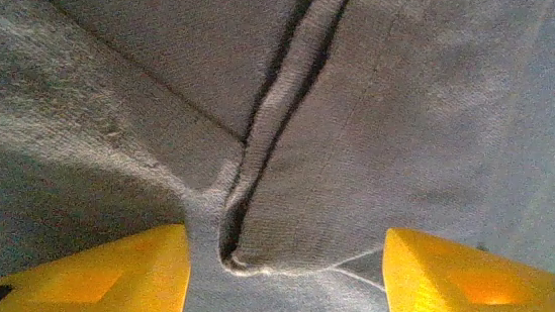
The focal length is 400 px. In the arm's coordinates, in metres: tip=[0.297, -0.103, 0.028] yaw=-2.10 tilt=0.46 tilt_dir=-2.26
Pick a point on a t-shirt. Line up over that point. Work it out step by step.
T-shirt: pixel (413, 58)
Going straight down, the gripper lands at: (263, 208)
Error right in the image ≈ 0.045 m
Error up in the image ≈ 0.033 m
Image right, in the arm's axes = (cos(yaw), sin(yaw)) = (cos(-2.10), sin(-2.10)) = (-0.505, -0.863)
Image up, in the arm's axes = (-sin(yaw), cos(yaw)) = (0.863, -0.505)
Move = error right × image right + error up × image up = 0.045 × (-0.505, -0.863) + 0.033 × (0.863, -0.505) = (0.006, -0.056) m
Goal = tip + move = (0.297, -0.103) + (0.006, -0.056) = (0.303, -0.159) m
Distance to move = √(0.006² + (-0.056)²) = 0.056 m
Lined up before moving (within 0.02 m)? 0.056 ≥ 0.02, so no
